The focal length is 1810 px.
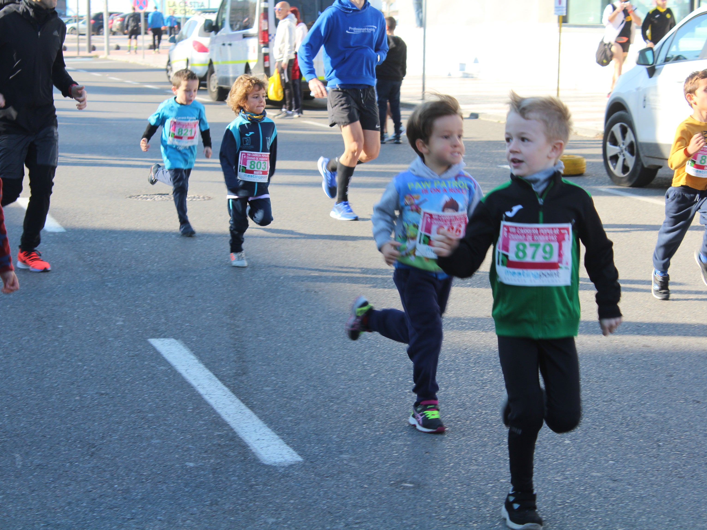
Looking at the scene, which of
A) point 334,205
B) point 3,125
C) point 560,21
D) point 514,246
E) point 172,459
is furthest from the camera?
point 560,21

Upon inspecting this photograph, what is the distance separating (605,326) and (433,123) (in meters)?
1.53

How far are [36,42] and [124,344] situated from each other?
10.3 feet

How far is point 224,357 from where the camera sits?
9.82 meters

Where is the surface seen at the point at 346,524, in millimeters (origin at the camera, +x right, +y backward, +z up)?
(-24, -6281, -898)

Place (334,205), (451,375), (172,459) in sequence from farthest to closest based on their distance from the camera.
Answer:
(334,205) > (451,375) > (172,459)

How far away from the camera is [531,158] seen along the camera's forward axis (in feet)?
20.1

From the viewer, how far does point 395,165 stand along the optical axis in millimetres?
23785

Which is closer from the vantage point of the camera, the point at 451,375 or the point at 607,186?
the point at 451,375

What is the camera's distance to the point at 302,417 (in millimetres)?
8186

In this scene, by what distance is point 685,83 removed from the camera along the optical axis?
11559 mm

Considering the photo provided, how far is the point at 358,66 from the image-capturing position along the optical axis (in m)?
16.3

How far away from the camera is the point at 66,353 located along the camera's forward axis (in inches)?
389

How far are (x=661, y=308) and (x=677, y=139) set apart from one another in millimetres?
1139

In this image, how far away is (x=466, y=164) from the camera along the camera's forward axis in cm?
2356

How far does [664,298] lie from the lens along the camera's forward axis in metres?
12.1

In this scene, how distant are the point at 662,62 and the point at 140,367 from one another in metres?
11.0

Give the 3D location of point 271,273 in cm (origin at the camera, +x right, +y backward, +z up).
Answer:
(-61, -1347, -6)

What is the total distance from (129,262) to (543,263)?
821 cm

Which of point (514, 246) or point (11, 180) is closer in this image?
point (514, 246)

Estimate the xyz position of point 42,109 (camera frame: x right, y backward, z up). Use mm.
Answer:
(-2179, -12698, 1087)

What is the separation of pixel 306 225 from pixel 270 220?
305 centimetres

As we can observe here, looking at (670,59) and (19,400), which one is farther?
(670,59)
